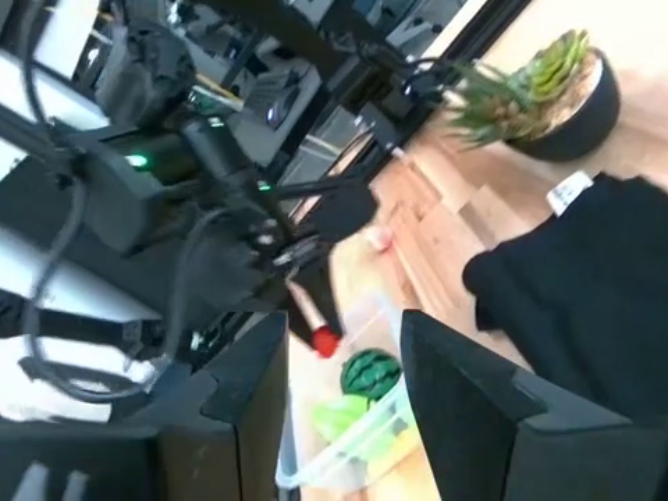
Which has the lower depth value, pixel (394, 423) or pixel (433, 358)?
Answer: pixel (433, 358)
I'm trying to figure out if pixel (567, 77) or pixel (429, 330) is closer to the camera. Which?
Answer: pixel (429, 330)
How far is pixel (557, 351) from where the picture was taken in centimeters? A rough figure will do. Digits only.
Answer: 33
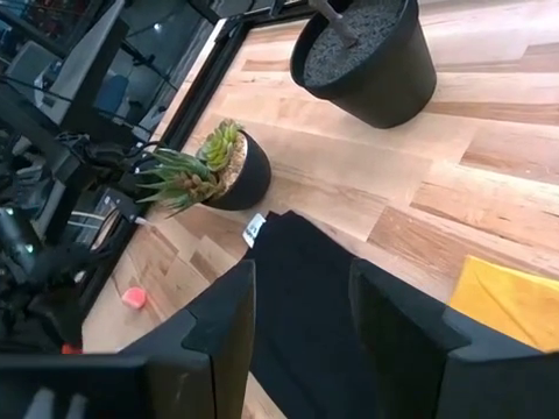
Which has the lower depth value, pixel (558, 226) or pixel (176, 41)?
Answer: pixel (558, 226)
I'm trying to figure out if pixel (65, 99) or pixel (269, 275) is closer to the camera. Which?
Answer: pixel (269, 275)
How far is pixel (40, 37) from where the picture was taken in centimeters? A rough figure will do. Digits only.
Answer: 159
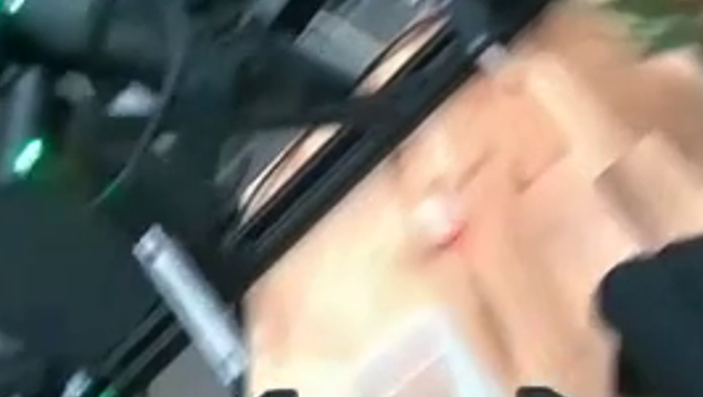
Which has the lower depth value, pixel (609, 263) or pixel (392, 210)?
Answer: pixel (609, 263)
I'm trying to figure out if pixel (614, 202) or pixel (403, 54) is closer to the camera. Which?
Answer: pixel (614, 202)
How far is pixel (503, 374) from where the picture was taken in centimeters? A rough figure will do. Digits only.
Answer: 47
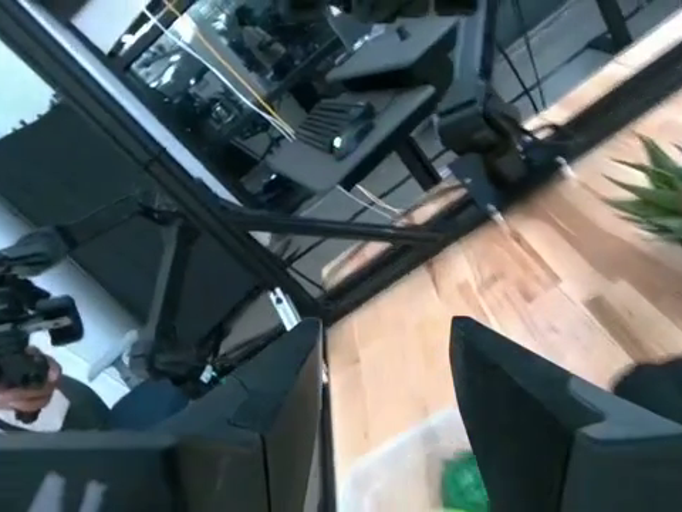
Which has the lower depth value, pixel (540, 91) or pixel (456, 121)?
Answer: pixel (456, 121)
I'm trying to figure out if pixel (434, 90) or pixel (276, 400) is closer to the camera. Which?
Answer: pixel (276, 400)
How far is pixel (677, 488) from where the picture was taken in centimeters? A rough figure will do. Digits only.
Answer: 4
